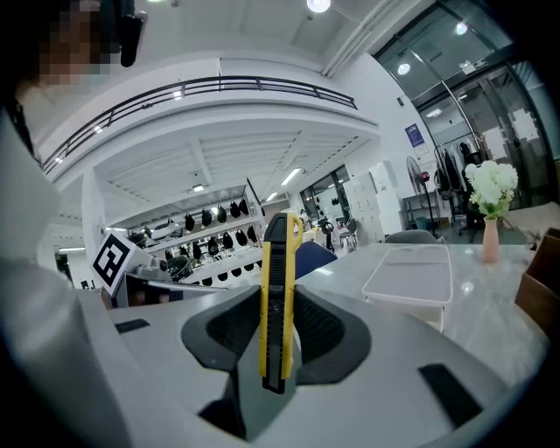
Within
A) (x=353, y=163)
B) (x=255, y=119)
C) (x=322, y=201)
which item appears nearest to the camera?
(x=255, y=119)

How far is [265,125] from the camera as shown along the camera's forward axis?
1611 mm

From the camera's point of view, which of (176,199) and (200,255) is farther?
(200,255)

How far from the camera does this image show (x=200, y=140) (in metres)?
1.71

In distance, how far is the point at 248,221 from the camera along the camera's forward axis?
55.55 inches

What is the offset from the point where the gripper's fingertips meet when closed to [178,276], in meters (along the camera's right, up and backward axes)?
(-1.057, -0.513, -1.020)

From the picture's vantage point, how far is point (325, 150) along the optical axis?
3.50 meters

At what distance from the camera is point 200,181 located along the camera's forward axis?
2965mm

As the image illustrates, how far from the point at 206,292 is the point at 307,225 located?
531.7 cm

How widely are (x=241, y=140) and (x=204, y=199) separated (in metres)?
1.35

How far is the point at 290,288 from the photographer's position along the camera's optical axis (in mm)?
97

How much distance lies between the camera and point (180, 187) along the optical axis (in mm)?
2816

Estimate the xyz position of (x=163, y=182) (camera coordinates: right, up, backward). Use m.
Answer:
(-2.565, 0.873, -2.288)

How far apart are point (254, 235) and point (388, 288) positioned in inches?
73.71

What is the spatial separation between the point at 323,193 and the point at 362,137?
2.58 m

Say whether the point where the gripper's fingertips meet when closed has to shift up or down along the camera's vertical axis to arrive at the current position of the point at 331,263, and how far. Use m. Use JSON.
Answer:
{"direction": "down", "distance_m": 0.178}

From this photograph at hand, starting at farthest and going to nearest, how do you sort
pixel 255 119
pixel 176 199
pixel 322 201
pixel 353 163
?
pixel 322 201
pixel 353 163
pixel 255 119
pixel 176 199

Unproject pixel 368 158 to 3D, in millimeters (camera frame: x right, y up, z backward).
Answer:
(2392, 1702, -2964)

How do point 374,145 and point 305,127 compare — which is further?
point 374,145

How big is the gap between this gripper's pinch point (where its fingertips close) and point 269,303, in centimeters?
1.6

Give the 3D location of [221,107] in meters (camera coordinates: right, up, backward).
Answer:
(-0.740, 1.468, -1.290)

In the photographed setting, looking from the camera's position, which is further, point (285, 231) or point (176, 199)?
point (176, 199)

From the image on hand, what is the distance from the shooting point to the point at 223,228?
131.8cm

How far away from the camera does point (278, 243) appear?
10.7cm

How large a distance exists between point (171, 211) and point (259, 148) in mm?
2051

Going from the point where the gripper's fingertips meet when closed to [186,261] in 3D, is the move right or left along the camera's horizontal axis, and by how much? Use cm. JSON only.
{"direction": "left", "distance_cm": 108.9}

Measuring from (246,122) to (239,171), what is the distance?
1.93 meters
